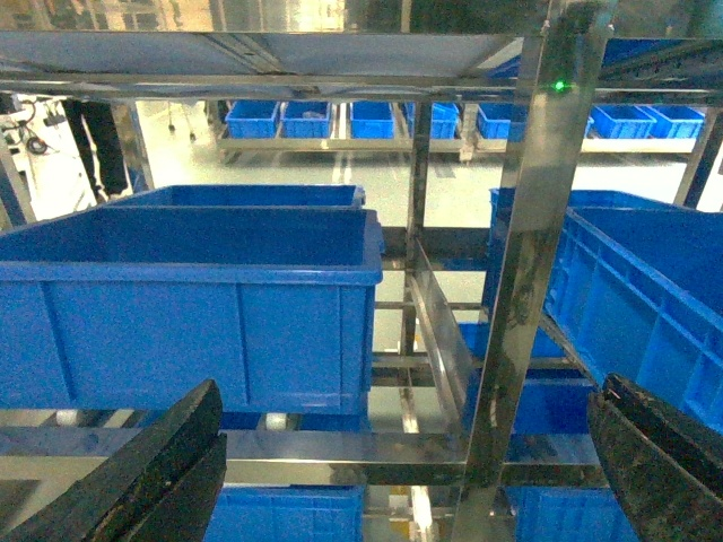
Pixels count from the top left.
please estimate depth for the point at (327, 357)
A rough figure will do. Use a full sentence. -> The distance between the lens and the point at (327, 357) is 0.47 meters.
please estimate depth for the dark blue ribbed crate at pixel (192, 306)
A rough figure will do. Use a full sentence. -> The distance between the lens and the dark blue ribbed crate at pixel (192, 306) is 0.45 meters.
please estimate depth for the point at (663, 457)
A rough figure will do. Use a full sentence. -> The distance between the lens and the point at (663, 457) is 0.08 meters.
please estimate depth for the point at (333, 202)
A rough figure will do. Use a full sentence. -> The distance between the lens and the point at (333, 202) is 1.02 meters.
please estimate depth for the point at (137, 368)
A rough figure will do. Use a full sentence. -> The distance between the lens and the point at (137, 368) is 0.48 meters.
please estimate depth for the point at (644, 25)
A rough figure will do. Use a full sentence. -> The distance between the lens and the point at (644, 25) is 0.25 meters.
